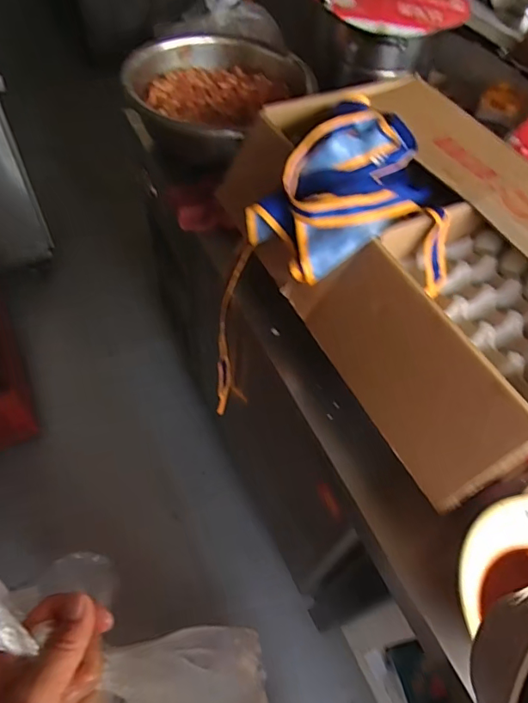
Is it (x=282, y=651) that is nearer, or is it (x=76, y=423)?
(x=282, y=651)

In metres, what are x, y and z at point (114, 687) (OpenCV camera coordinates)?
(-0.094, 0.212, 0.306)

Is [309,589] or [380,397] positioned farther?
[309,589]

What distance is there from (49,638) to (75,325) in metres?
1.727

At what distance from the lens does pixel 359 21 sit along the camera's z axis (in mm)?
899

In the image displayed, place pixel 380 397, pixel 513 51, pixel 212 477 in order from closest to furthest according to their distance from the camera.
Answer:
pixel 380 397 → pixel 513 51 → pixel 212 477

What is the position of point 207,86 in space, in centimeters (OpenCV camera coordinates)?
(-11.5, -54.3, 99.2)

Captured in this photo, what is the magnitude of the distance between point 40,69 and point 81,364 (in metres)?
1.343

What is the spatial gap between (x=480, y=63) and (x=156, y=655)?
121.2 cm

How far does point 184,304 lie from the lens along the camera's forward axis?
4.250 ft

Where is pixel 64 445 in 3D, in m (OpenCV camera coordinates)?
(-0.724, 0.342, 1.761)

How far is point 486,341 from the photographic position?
0.593 metres

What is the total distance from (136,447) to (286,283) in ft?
4.785

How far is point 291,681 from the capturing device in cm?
113.7

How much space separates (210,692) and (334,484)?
292mm

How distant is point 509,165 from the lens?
0.682 m

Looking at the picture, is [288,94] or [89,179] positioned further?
[89,179]

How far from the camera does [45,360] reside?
176.4 centimetres

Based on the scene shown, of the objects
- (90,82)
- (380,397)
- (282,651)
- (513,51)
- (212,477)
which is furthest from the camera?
(90,82)

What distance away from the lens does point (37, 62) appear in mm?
2106

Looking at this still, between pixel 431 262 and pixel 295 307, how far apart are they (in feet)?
0.618

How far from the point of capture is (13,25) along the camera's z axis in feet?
6.470

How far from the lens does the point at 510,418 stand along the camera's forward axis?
1.562 ft
